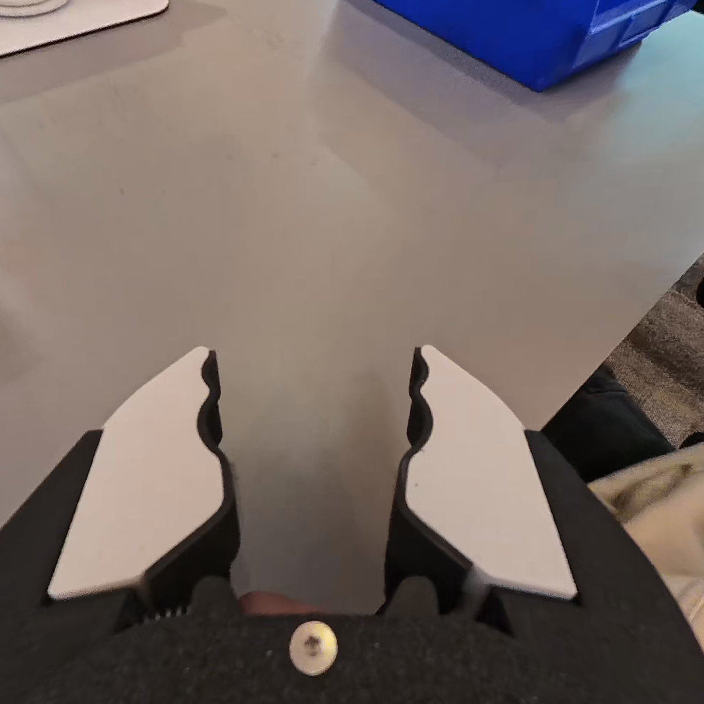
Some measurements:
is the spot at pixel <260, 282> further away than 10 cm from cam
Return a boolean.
true

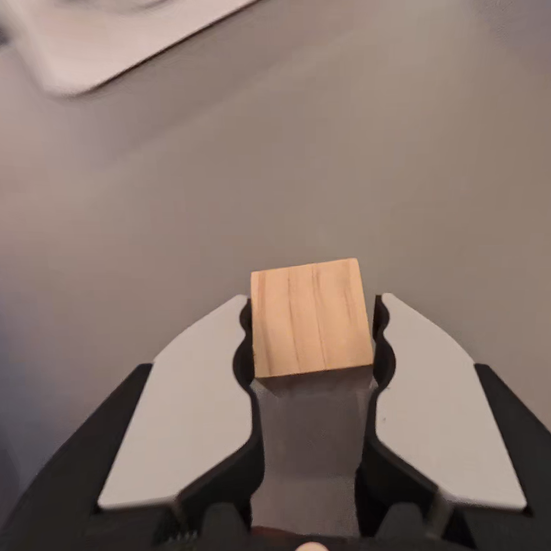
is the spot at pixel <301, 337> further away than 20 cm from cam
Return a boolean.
false

